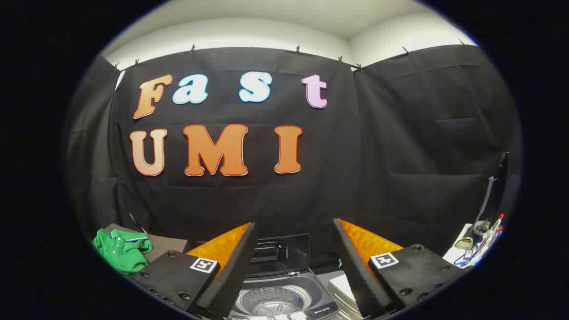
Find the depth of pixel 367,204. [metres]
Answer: 0.984 metres
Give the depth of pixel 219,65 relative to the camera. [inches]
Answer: 33.7 inches
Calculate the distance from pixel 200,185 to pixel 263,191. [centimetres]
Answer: 38.2 centimetres
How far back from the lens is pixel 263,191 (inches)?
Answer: 36.1 inches
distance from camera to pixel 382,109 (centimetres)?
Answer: 89.1 centimetres
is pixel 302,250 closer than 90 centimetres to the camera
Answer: Yes
